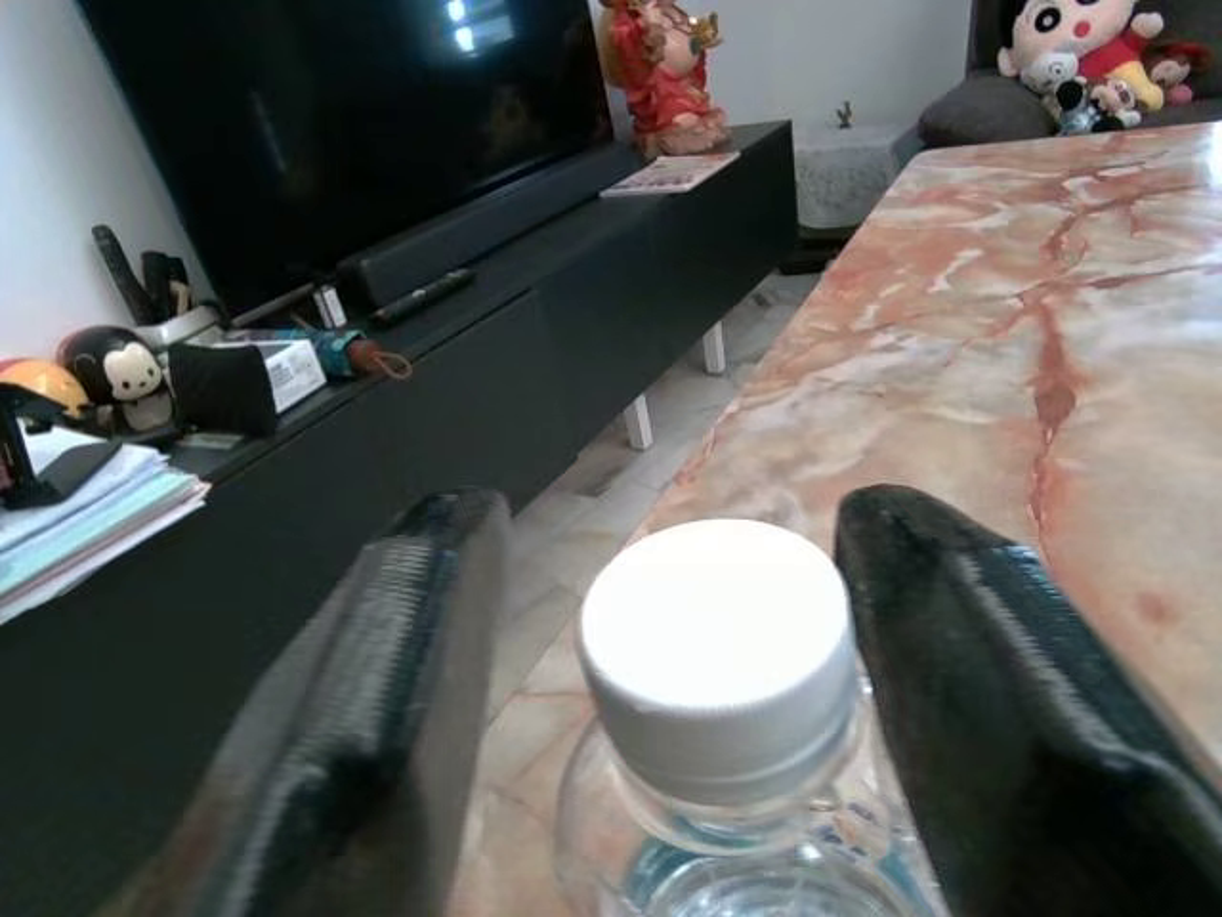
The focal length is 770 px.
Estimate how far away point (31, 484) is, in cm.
72.6
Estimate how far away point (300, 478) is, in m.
0.885
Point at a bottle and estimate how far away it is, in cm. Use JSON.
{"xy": [728, 791], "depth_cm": 7.7}
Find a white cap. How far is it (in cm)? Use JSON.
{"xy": [718, 654], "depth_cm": 7.7}
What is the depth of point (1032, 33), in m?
1.646
